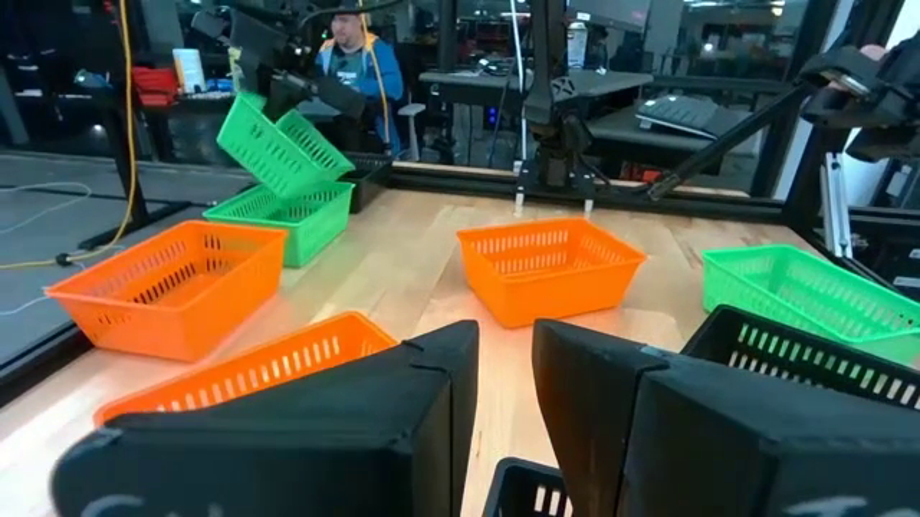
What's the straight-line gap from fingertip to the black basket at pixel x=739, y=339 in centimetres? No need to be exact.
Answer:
36
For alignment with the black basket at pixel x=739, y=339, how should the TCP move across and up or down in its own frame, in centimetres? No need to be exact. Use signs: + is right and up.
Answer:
(22, -14)
